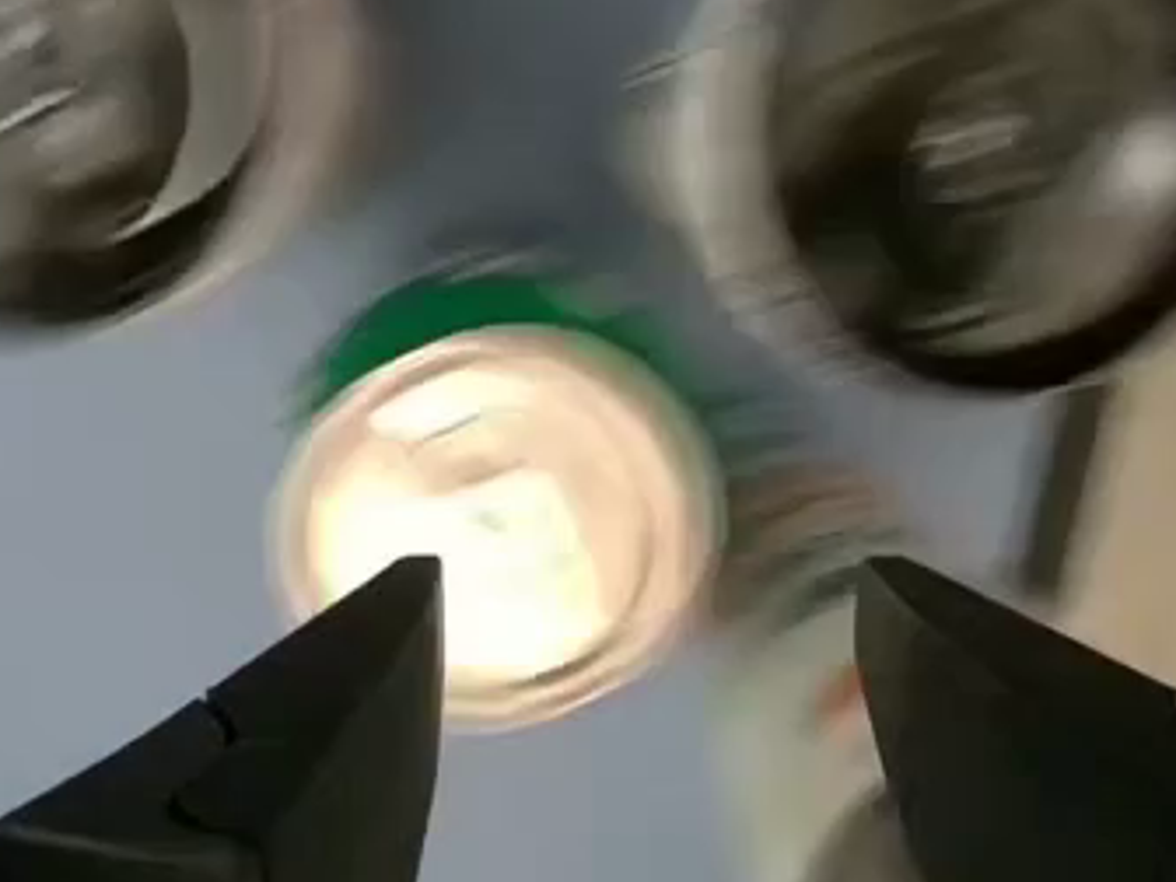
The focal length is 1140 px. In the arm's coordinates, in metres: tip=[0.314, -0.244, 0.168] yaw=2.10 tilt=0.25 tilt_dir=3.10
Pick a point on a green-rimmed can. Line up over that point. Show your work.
Green-rimmed can: pixel (491, 498)
Going straight down, the gripper lands at: (573, 501)
Offset right in the picture ≈ -0.010 m
Offset up in the picture ≈ 0.000 m
Picture right, in the arm's axes = (cos(yaw), sin(yaw)) = (cos(2.10), sin(2.10)) = (-0.505, 0.863)
Picture up, in the arm's axes = (-sin(yaw), cos(yaw)) = (-0.863, -0.505)
Move = offset right * picture right + offset up * picture up = -0.010 * (-0.505, 0.863) + 0.000 * (-0.863, -0.505) = (0.005, -0.009) m
Goal = tip + move = (0.314, -0.244) + (0.005, -0.009) = (0.319, -0.253) m
Length of the move = sqrt(0.005^2 + (-0.009)^2) = 0.010 m
Lined up before the move (within 0.02 m)? 0.010 < 0.02, so yes
